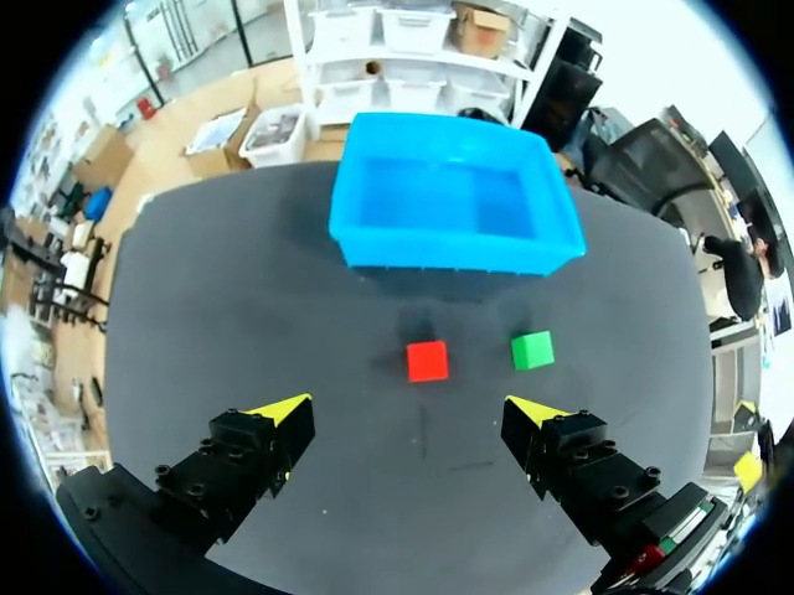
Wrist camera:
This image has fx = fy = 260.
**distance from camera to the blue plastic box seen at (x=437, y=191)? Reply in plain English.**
Maybe 285 mm.

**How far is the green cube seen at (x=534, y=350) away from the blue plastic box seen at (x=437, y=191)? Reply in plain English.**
203 mm

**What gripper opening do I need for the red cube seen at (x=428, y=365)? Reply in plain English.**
Probably around 31 mm.

